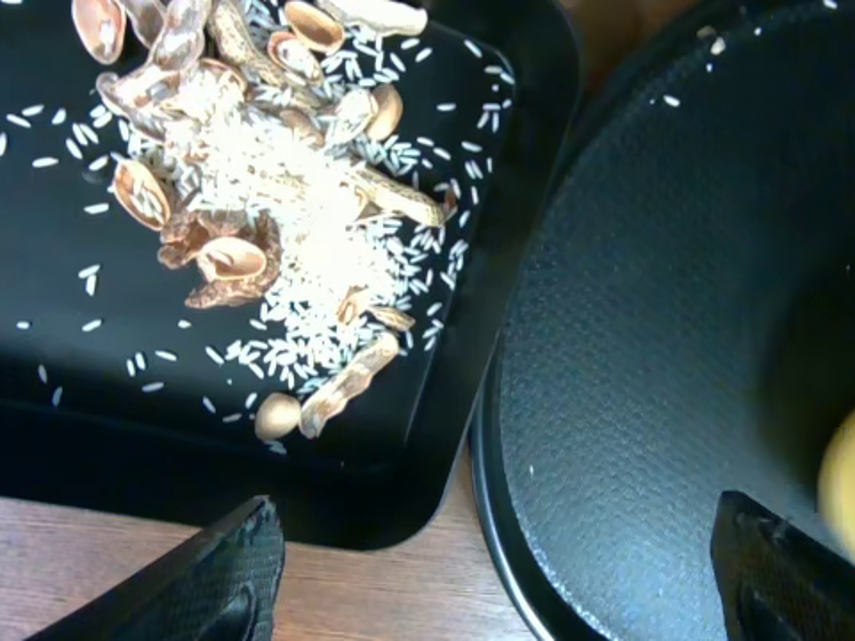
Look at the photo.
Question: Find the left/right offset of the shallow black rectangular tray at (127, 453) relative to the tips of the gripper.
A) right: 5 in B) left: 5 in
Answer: B)

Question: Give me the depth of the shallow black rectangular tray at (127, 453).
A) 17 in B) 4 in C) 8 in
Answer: C)

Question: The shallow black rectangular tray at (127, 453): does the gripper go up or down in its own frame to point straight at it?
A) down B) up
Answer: A)

